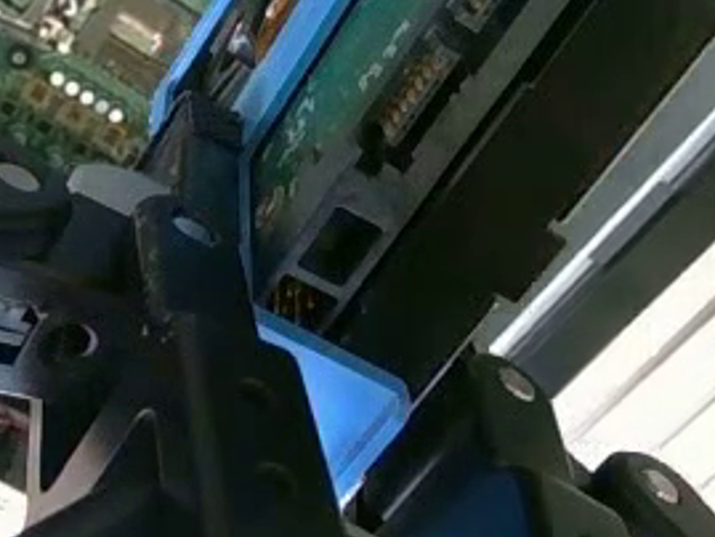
Of the spot at (713, 203) and the spot at (43, 136), the one in front from the camera's view is the spot at (713, 203).
In this photo, of the spot at (163, 33) and the spot at (687, 134), the more distant one is the spot at (163, 33).
In this image, the depth of the spot at (471, 434) is roughly 12.5 centimetres.
The depth of the spot at (620, 429) is 58.6 centimetres.
